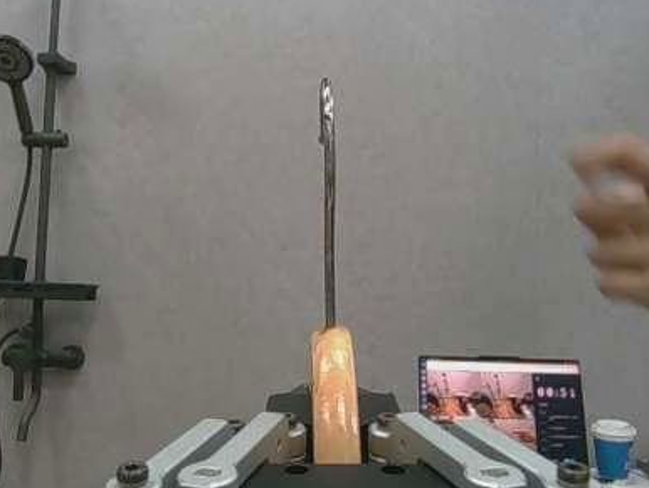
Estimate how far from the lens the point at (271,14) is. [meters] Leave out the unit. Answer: 1.603
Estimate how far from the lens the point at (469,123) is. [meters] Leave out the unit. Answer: 1.576
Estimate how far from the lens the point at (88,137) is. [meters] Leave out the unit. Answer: 1.595
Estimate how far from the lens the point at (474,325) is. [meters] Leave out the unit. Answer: 1.545
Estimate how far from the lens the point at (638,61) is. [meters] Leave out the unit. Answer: 1.575
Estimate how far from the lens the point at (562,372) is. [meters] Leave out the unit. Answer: 1.382
